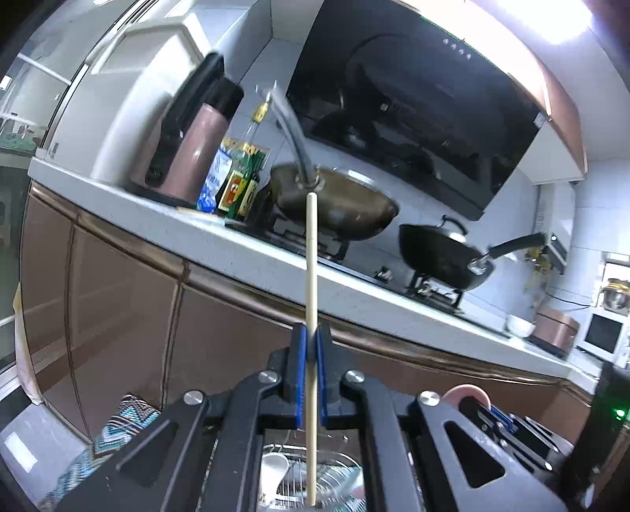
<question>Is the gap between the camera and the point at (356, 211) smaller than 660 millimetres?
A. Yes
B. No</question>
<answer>A</answer>
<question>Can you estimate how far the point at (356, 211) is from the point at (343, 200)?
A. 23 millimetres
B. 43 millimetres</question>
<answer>B</answer>
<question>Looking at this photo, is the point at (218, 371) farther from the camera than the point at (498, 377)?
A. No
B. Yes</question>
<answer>A</answer>
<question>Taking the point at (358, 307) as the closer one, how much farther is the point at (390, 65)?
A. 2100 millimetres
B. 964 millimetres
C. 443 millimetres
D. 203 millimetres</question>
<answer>D</answer>
